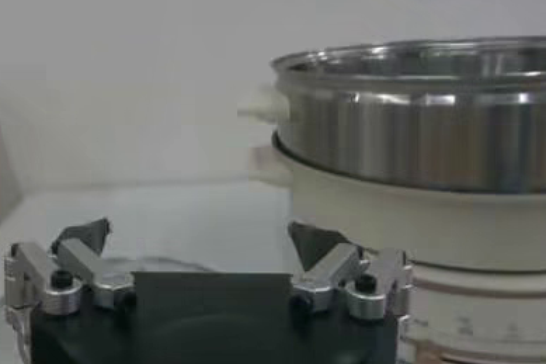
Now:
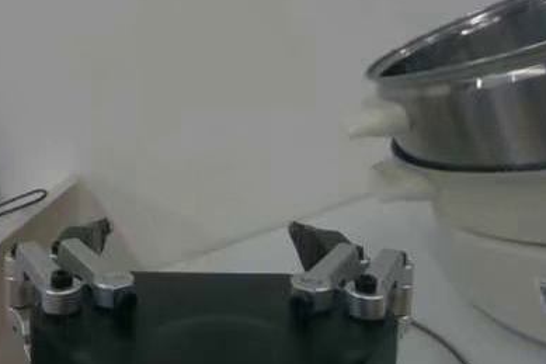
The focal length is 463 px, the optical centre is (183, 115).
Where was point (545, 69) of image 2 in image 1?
[408, 100]
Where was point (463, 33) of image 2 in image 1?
[364, 57]
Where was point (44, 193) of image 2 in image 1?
out of view
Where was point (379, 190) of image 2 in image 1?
[250, 168]
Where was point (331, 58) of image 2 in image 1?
[255, 43]
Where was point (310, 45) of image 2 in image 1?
[240, 24]
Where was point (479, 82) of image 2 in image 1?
[357, 96]
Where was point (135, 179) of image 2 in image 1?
[35, 98]
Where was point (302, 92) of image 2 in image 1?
[219, 65]
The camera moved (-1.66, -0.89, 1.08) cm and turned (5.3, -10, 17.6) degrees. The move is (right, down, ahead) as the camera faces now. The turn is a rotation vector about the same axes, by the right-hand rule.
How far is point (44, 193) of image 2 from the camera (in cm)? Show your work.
Match in image 1: out of view, so can't triangulate
Depth ≈ 63.7 cm
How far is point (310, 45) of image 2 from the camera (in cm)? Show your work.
Match in image 1: (240, 24)
Lens distortion: small
Corrected for the turn = (240, 24) rotated by (-5.3, 10, -17.6) degrees = (297, 39)
Shift in x = 297 - 310 = -13 px
Pixels from centre = 297 - 183 = 114 px
Depth = (focal length * move right - pixels from centre * move ahead) / shift = (463 * (-1.66) - 114 * 1.08) / (-13) = (-768.58 - 123.12) / (-13) = -891.7 / (-13) = 68.6 cm
